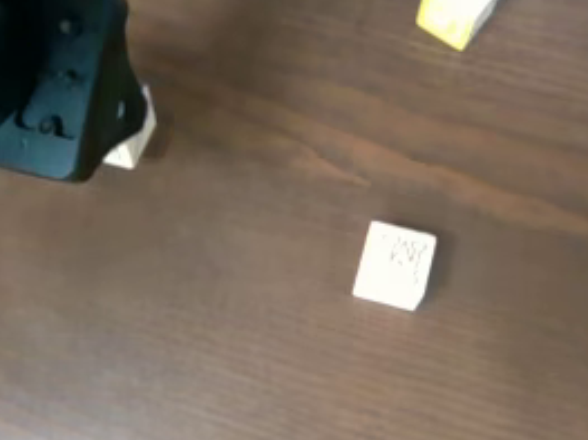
Before I pick it up, is the pale block seen at (399, 253) wider than 2 in? No.
